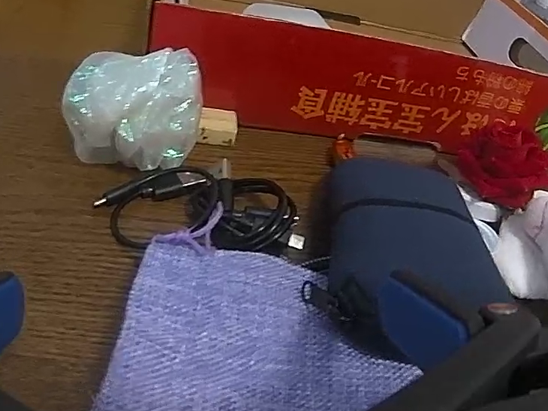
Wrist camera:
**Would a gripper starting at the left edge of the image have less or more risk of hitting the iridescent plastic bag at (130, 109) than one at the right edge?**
More.

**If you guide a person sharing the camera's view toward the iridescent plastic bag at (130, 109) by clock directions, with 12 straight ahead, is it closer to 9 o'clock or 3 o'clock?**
9 o'clock.

